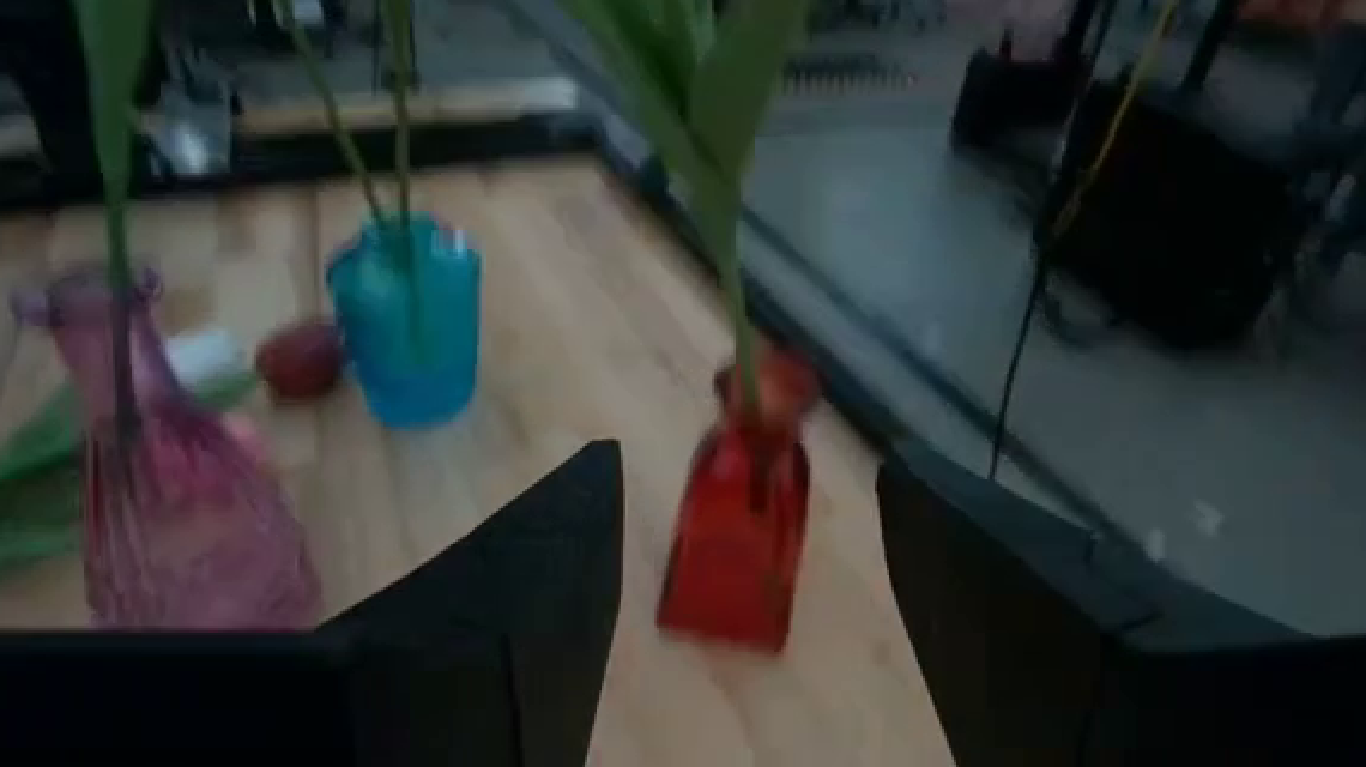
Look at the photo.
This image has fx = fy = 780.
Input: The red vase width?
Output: 4.3 centimeters
